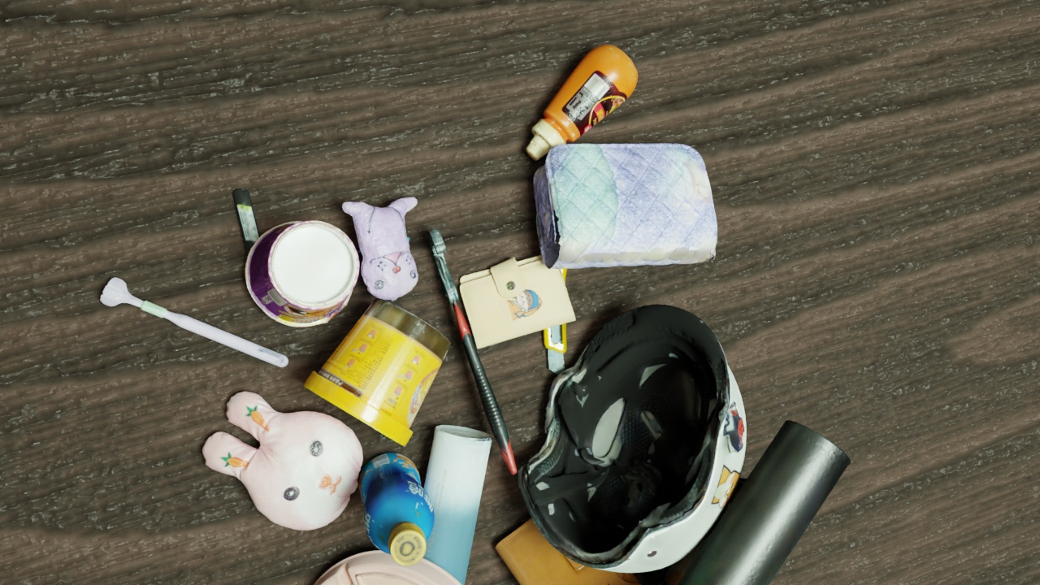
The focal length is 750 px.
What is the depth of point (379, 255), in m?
0.76
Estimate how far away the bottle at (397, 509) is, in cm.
71.1
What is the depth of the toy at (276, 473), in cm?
76.8
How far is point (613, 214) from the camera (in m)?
0.79
